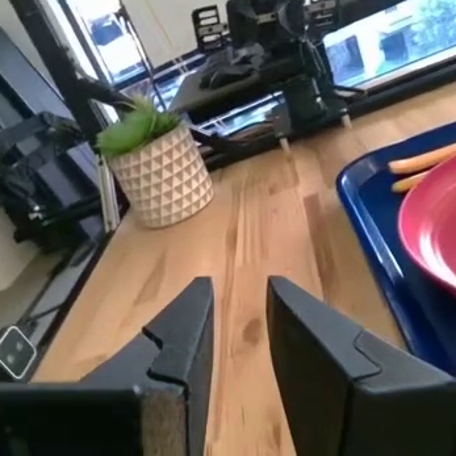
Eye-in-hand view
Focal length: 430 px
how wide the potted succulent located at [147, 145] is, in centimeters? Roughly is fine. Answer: 12 centimeters
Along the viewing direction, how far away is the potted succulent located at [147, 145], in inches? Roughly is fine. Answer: 23 inches
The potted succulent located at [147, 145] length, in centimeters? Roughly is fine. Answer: 18 centimeters
